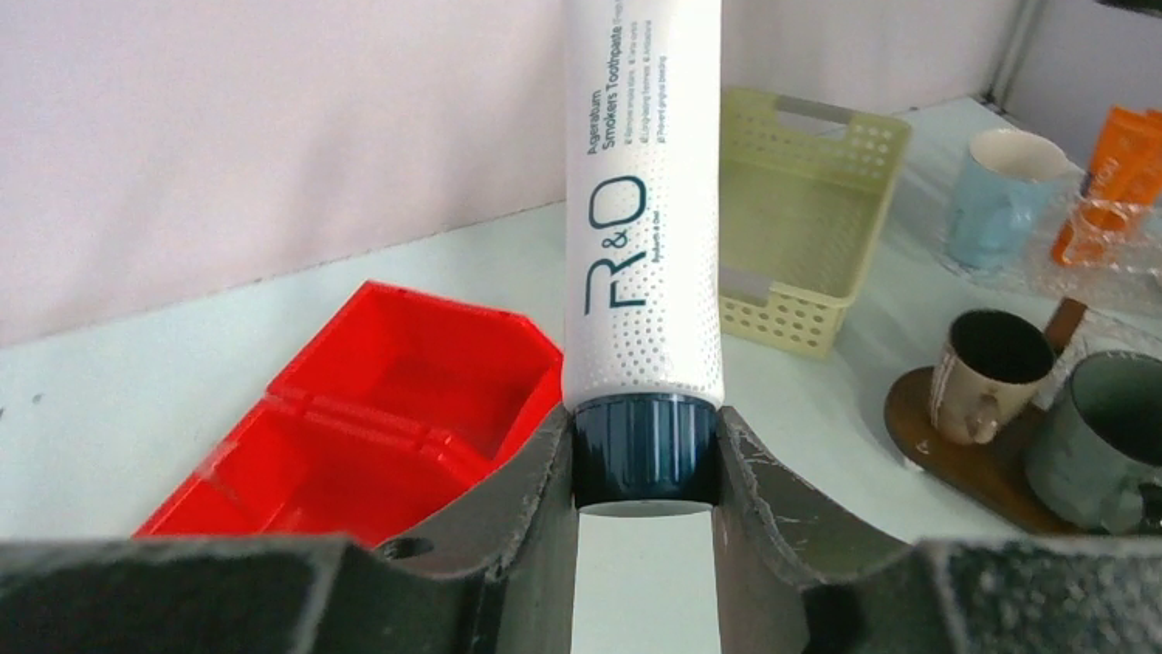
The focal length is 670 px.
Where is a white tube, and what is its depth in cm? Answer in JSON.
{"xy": [645, 394], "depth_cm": 12.6}
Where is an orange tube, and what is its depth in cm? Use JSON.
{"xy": [1133, 135], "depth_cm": 55.0}
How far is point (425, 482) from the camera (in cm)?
43.7
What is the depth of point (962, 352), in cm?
46.4
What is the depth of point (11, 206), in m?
0.53
